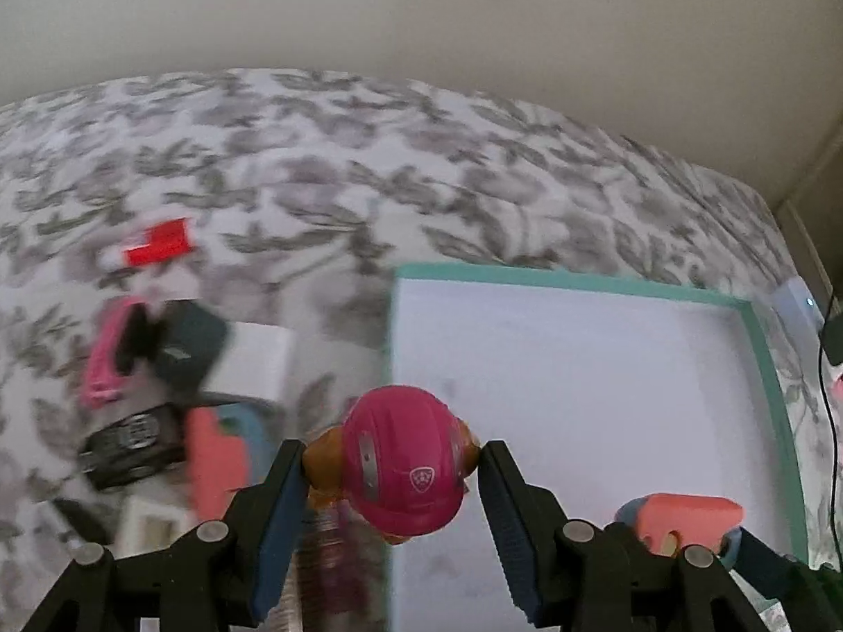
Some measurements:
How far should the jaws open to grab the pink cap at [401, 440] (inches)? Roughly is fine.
1 inch
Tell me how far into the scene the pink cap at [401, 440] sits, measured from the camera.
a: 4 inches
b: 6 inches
a
